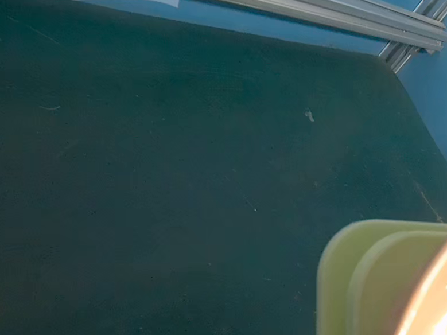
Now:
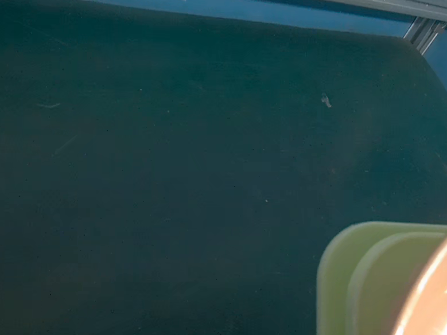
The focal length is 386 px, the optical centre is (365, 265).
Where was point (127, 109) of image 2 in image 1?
[124, 114]
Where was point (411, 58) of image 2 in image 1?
[385, 77]
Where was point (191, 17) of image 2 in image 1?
[183, 25]
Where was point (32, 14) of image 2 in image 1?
[29, 13]
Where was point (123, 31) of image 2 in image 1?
[118, 36]
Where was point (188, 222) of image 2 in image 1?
[183, 228]
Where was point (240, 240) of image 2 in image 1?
[231, 246]
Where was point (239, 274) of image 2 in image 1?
[231, 278]
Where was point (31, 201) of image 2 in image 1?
[35, 202]
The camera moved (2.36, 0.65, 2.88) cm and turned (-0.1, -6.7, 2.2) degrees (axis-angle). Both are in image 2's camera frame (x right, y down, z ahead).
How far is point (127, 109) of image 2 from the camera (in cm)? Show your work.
Match in image 1: (124, 114)
Lens distortion: small, but non-square pixels can throw off triangulation
Depth ≈ 28.7 cm
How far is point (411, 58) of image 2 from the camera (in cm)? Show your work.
Match in image 1: (385, 77)
Lens distortion: small, but non-square pixels can throw off triangulation
Depth ≈ 57.7 cm
